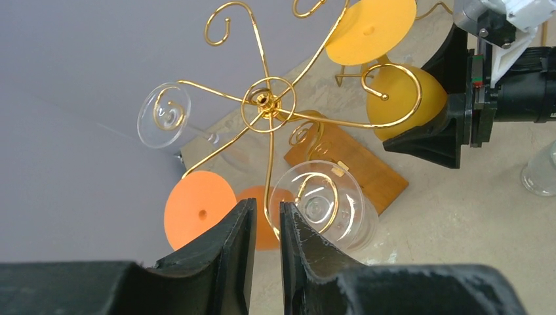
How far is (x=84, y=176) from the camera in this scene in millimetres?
473

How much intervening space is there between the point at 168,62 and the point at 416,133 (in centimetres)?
45.2

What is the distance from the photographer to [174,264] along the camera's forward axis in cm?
6.7

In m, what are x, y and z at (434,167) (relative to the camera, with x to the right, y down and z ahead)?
(0.266, 0.016, 0.488)

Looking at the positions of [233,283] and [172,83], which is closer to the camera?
[233,283]

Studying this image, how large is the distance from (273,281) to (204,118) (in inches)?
15.78

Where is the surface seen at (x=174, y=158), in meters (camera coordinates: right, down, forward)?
(-0.280, 0.000, 0.741)

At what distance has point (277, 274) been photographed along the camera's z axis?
1.801 ft

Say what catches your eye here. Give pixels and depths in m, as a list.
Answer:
- rack (265, 102): 0.266 m

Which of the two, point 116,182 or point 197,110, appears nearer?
point 116,182

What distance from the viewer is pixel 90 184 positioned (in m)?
0.48

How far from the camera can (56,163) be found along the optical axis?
1.445 feet

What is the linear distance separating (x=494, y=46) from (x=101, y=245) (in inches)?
21.16

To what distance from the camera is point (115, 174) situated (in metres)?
0.54

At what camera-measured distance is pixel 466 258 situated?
1.430ft

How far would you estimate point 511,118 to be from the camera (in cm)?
24.0

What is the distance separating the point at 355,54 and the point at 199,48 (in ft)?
1.28

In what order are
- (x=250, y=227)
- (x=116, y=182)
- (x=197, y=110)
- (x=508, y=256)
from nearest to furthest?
1. (x=250, y=227)
2. (x=508, y=256)
3. (x=116, y=182)
4. (x=197, y=110)
